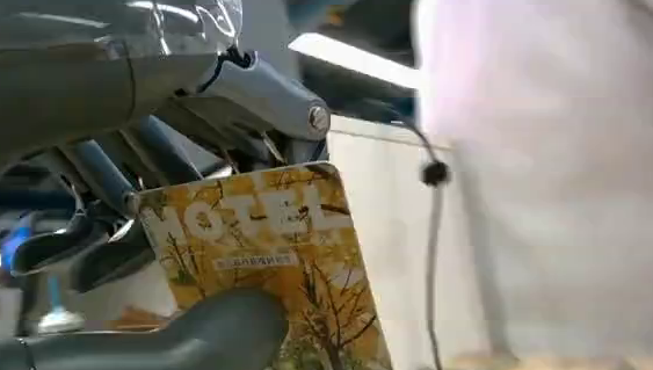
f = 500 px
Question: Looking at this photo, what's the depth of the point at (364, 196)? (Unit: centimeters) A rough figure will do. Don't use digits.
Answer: Forty-eight centimetres.

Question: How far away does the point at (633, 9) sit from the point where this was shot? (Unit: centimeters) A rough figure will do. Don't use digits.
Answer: Fifty-three centimetres.

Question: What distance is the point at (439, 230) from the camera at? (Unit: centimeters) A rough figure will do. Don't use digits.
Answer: Fifty-five centimetres.

